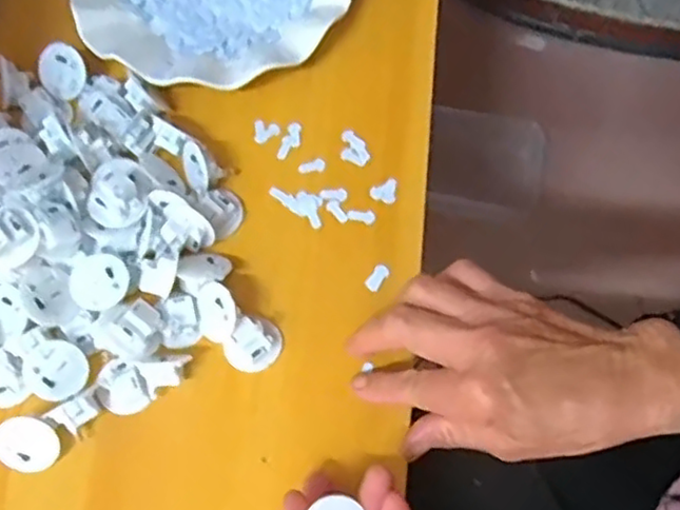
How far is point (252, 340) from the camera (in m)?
0.391
